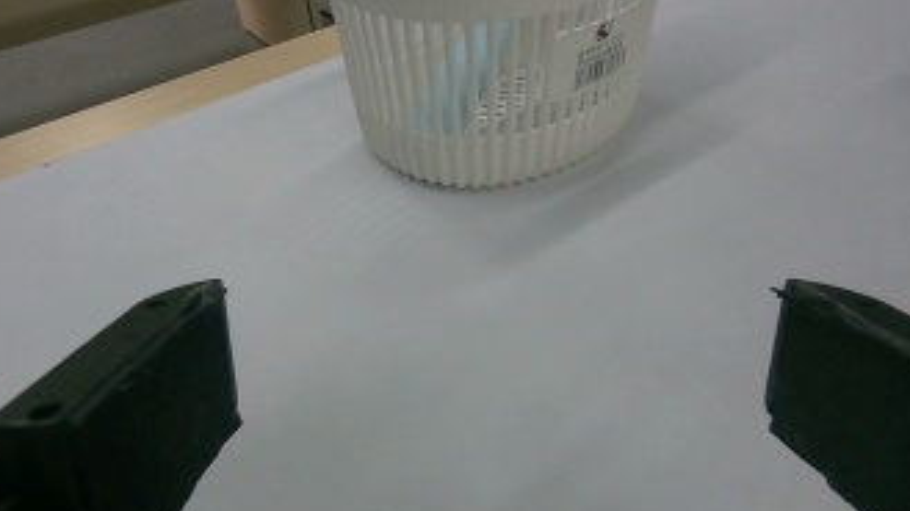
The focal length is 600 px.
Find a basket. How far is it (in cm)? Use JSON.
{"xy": [496, 67], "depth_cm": 23.6}
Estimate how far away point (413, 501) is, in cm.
18.1
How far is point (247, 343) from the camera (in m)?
0.229
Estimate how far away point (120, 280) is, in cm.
25.7
